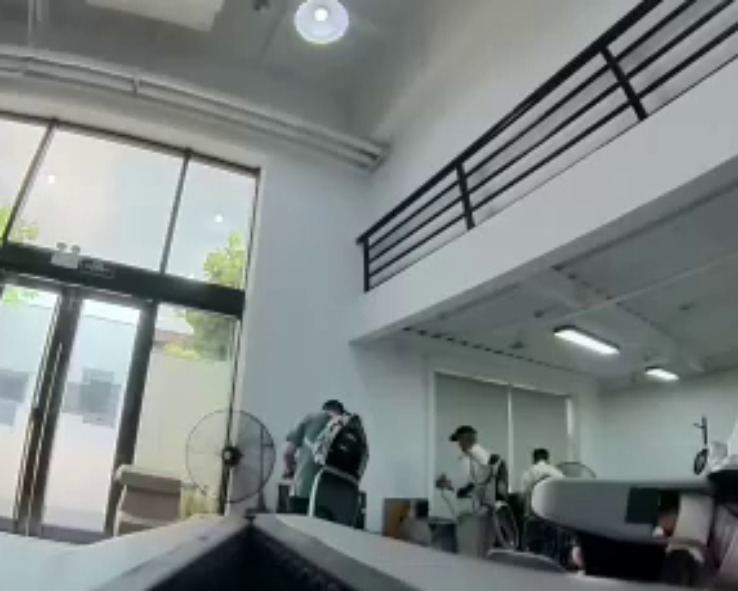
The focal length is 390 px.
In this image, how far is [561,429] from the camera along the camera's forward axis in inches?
248.71

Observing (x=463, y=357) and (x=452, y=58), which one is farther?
(x=463, y=357)

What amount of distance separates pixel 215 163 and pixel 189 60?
4.509 ft

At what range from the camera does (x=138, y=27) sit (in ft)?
12.196

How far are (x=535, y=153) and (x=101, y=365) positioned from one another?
4.202m

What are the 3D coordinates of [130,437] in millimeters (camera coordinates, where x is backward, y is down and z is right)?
(-2920, 1299, -2099)

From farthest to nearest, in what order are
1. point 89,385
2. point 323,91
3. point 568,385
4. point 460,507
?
point 568,385 > point 323,91 > point 460,507 > point 89,385

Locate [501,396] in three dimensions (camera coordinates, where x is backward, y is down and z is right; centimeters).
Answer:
(-560.1, 138.5, 192.2)

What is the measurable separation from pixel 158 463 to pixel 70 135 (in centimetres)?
385.2

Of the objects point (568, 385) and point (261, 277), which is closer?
point (261, 277)

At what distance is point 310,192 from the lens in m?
4.680

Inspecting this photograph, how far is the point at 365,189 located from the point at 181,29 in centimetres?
307.3

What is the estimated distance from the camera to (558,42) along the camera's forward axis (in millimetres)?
3023

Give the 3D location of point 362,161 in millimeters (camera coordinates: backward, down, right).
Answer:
(-4984, -1708, -36)

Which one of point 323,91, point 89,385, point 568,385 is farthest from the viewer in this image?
point 568,385

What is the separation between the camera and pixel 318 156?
4.958m

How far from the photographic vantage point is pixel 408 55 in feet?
14.627

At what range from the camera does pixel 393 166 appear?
4.705 m

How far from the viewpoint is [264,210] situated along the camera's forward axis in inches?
166.62

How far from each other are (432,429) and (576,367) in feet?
11.359

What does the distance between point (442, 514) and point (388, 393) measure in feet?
5.097

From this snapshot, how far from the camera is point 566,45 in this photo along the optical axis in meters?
2.950

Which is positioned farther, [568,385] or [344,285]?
[568,385]
